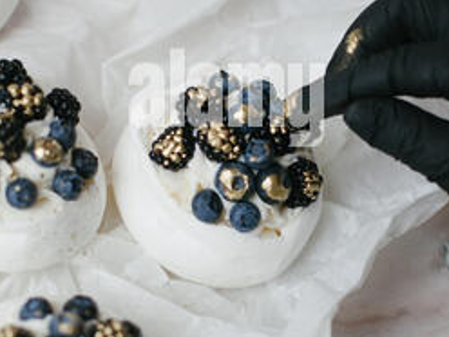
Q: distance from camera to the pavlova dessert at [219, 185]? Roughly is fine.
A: around 78 cm
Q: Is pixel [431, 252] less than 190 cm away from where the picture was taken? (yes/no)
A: yes
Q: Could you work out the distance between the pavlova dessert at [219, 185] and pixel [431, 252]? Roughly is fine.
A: around 13 cm
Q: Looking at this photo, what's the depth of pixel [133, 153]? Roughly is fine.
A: around 81 cm
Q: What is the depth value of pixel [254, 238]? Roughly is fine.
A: around 78 cm
